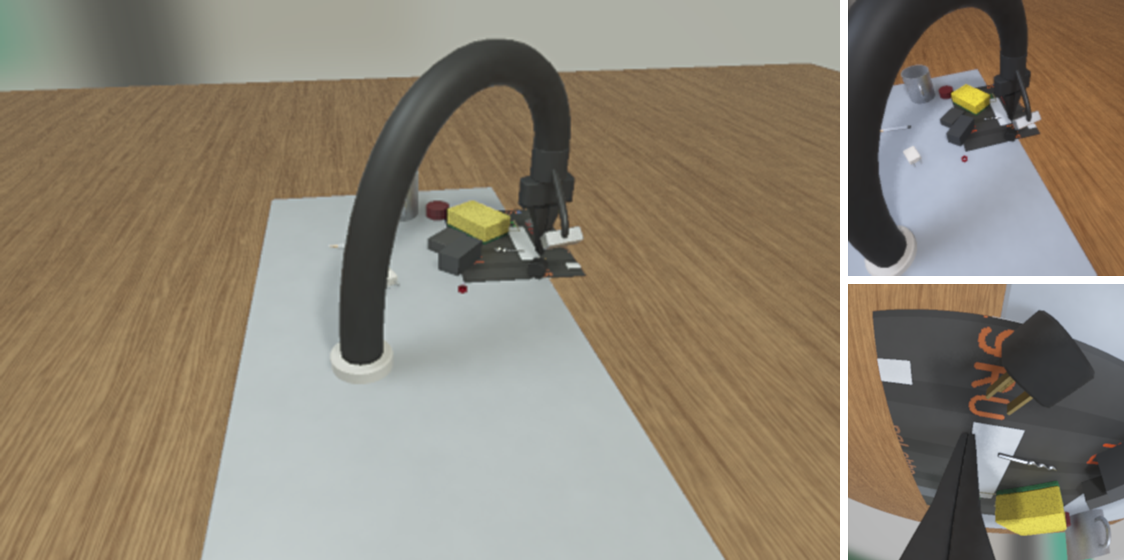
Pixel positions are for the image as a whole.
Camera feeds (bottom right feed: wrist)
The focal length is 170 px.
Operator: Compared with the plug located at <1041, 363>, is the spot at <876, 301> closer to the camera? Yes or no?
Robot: no
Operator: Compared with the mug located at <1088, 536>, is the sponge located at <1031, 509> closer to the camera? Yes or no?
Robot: yes
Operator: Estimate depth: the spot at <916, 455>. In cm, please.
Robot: 15.5cm
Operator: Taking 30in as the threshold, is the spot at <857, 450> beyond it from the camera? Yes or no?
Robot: yes
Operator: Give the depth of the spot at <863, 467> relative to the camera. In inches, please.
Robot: 69.5in
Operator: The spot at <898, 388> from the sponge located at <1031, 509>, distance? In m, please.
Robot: 0.162m
